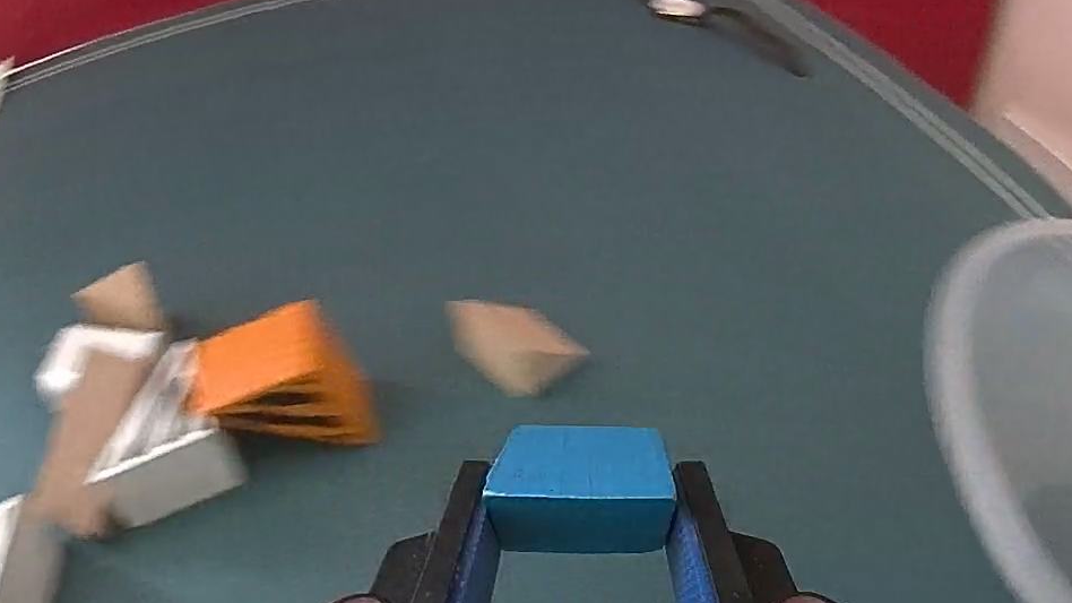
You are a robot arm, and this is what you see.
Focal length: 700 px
### Camera-to-blue block range? (Unit: centimeters) No need to be exact. Answer in JSON.
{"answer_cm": 10}

### Camera-to-teal table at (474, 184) range? (Unit: centimeters) No need to be exact. Answer in JSON.
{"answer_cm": 30}

### Camera-to-orange wedge range? (Unit: centimeters) No need to be exact. Answer in JSON.
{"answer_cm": 17}

### distance the orange wedge at (287, 371) and the teal table at (474, 184)
(Unit: centimeters) No need to be exact. Answer in JSON.
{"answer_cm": 15}

### the blue block how wide
(Unit: centimeters) No need to be exact. Answer in JSON.
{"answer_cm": 3}

